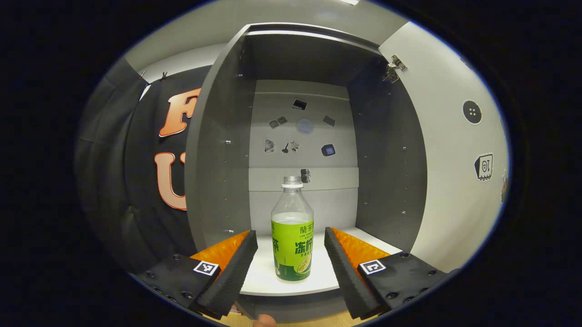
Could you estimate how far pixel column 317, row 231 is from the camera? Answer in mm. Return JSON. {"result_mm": 401}
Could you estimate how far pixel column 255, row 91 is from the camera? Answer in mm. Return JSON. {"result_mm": 462}
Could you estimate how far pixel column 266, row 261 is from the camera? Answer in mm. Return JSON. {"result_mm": 242}
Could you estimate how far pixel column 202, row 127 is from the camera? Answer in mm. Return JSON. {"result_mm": 135}
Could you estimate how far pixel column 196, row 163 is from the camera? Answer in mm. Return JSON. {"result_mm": 126}
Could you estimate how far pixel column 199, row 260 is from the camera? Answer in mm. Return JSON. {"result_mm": 71}
